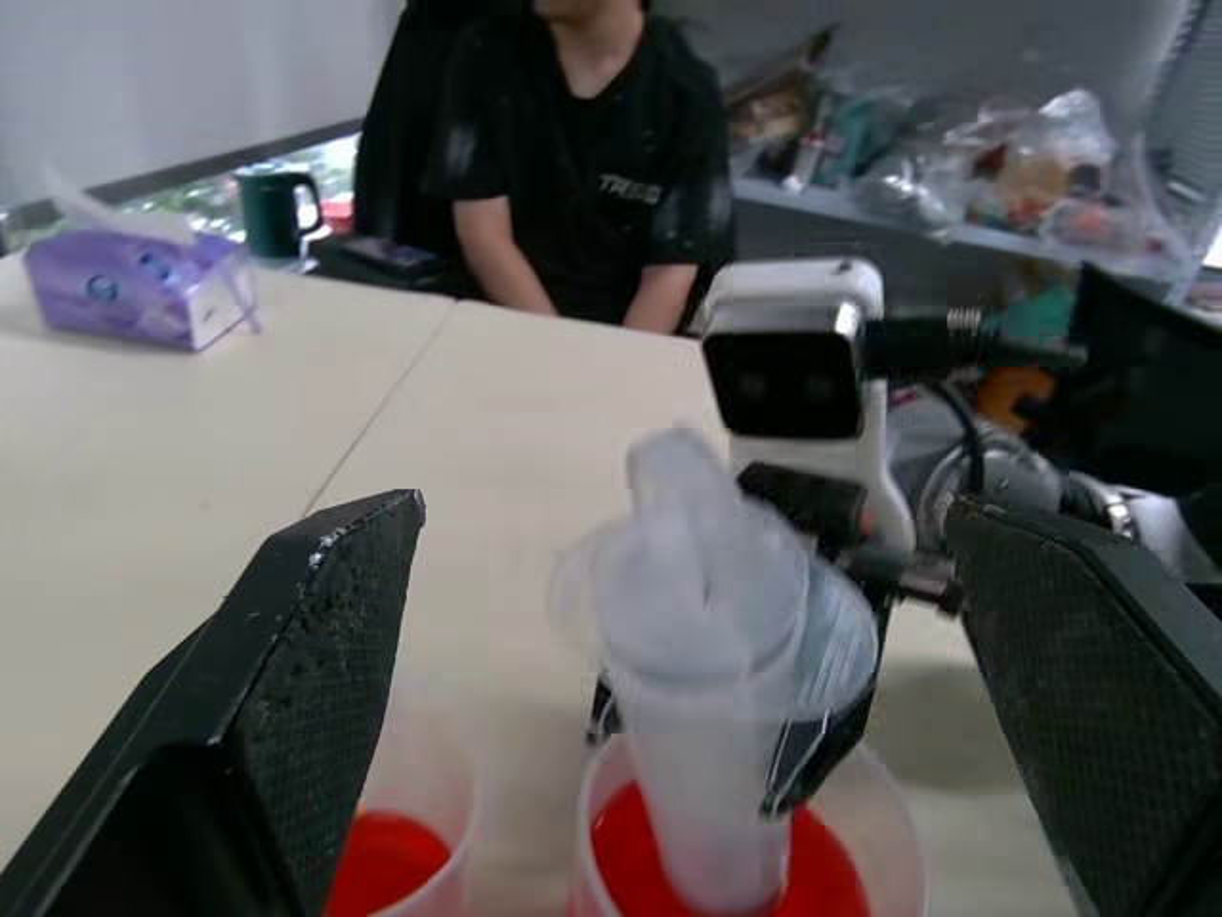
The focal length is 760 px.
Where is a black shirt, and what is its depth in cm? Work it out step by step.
Position in the image: (573, 155)
Edges: (430, 166), (726, 171)
Span in pixels = √((726 − 430)² + (171 − 166)²) = 296 px
Physical span ≈ 41.9 cm
Distance = focal length × physical span ÷ span in pixels = 760 × 41.9 ÷ 296 = 107.6 cm
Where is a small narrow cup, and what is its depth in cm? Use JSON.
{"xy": [394, 841], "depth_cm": 25.2}
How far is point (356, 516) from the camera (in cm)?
8.4
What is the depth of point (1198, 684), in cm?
5.9
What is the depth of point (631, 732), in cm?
17.6
